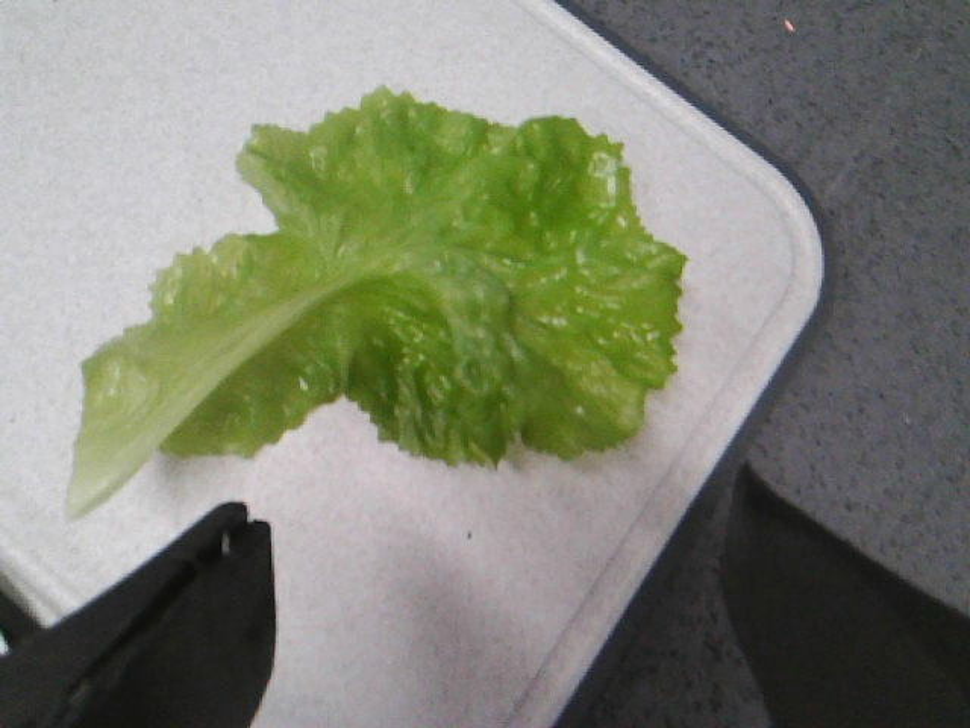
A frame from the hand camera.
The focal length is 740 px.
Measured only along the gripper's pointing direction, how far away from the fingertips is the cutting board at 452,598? 6.3 cm.
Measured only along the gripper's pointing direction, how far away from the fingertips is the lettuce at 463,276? 9.3 cm.
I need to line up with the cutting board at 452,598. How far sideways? Left by 1.1 cm.
